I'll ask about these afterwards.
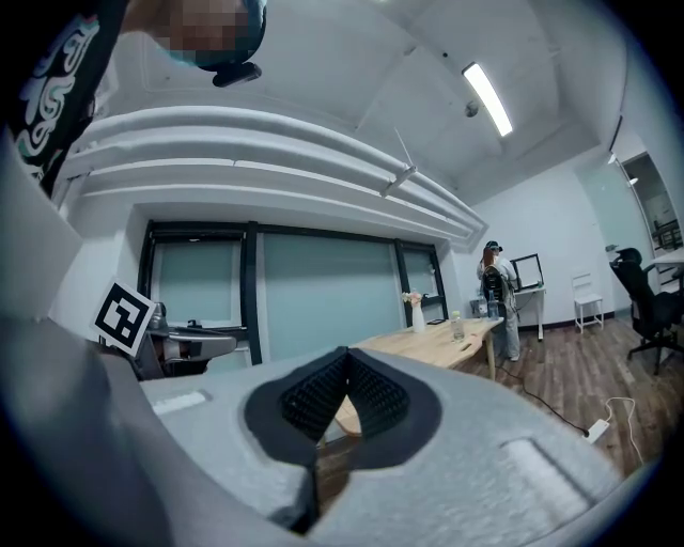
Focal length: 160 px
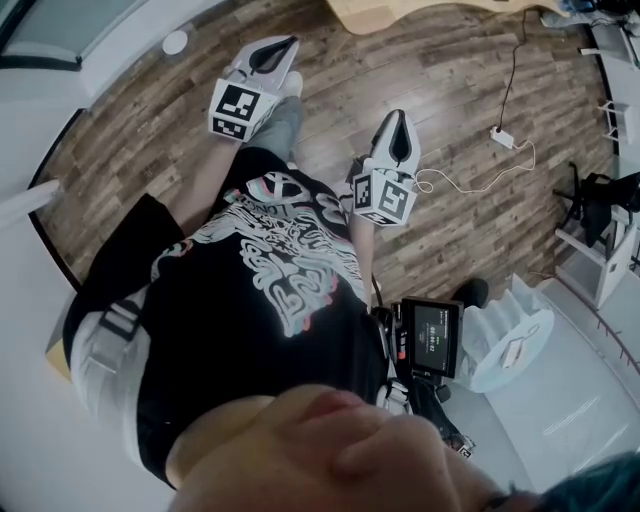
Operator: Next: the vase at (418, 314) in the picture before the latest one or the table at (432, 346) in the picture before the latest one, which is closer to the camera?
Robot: The table.
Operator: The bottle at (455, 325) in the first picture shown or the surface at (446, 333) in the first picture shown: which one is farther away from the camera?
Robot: The surface at (446, 333) in the first picture shown.
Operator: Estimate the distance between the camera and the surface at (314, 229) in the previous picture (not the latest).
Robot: Around 1.534 metres.
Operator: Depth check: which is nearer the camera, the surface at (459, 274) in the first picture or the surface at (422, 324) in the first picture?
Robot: The surface at (422, 324) in the first picture.
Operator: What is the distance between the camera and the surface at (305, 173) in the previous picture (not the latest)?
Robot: Around 1.137 metres.
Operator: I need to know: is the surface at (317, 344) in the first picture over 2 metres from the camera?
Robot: No.
